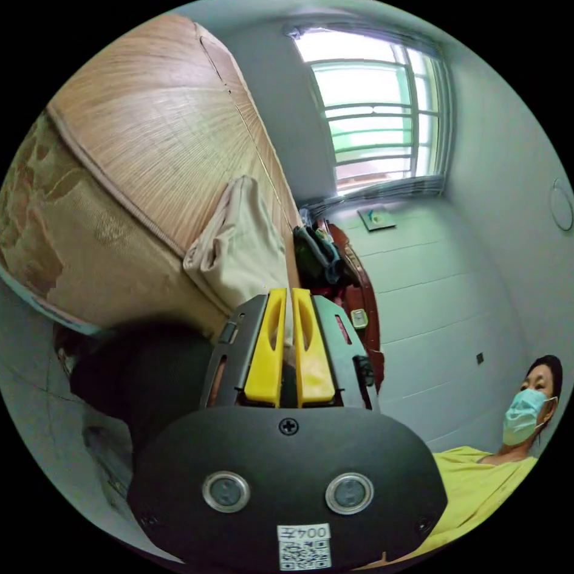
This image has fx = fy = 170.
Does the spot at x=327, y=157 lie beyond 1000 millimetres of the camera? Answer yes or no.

Yes.

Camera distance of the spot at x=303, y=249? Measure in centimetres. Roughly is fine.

128 centimetres.

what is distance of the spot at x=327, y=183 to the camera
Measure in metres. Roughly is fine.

2.61 metres.

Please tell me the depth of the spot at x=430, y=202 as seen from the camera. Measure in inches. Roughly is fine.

96 inches.

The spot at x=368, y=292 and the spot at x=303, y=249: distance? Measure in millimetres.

1196 millimetres.

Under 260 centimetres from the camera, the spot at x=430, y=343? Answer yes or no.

Yes.

